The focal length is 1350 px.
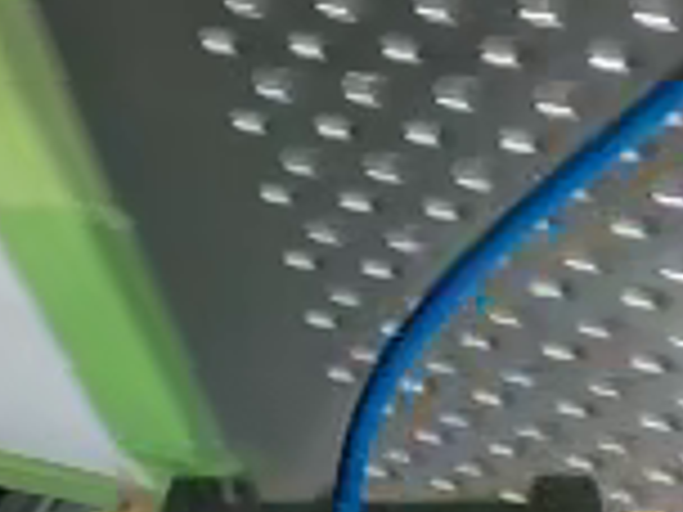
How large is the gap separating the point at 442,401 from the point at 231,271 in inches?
2.42

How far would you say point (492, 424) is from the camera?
0.33m

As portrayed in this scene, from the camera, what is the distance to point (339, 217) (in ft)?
0.99

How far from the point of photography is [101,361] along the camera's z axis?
15.09 inches

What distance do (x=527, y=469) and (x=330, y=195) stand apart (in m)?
0.10

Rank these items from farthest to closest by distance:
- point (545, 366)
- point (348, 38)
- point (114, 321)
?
point (114, 321) → point (545, 366) → point (348, 38)

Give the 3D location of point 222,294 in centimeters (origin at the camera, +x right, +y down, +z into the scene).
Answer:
(-3.0, 1.0, 33.8)

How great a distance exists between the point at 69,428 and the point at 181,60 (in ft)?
0.58

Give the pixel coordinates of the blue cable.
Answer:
[658, 101]

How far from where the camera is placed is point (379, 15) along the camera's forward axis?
0.840ft

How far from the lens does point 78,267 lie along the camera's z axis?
352 mm

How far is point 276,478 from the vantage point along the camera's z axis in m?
0.39

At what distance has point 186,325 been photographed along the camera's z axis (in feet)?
1.16

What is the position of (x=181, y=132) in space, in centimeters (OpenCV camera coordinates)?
(-3.5, -2.7, 30.1)

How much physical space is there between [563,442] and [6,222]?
0.499ft

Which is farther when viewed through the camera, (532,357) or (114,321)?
(114,321)

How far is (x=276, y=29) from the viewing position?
269 millimetres

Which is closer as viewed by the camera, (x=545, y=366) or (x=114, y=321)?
(x=545, y=366)
